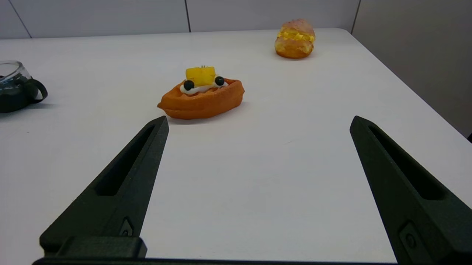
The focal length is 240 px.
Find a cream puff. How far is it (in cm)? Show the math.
Location: (295, 39)
Opposite edges: (276, 39), (315, 39)
Size in the image = 315 - 276 = 39 px
Physical size ≈ 7.5 cm
Distance from the camera = focal length × physical size / size in the image = 240 × 7.5 / 39 = 46.2 cm
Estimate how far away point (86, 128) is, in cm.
34.3
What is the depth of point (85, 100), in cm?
39.4
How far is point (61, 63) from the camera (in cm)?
50.3
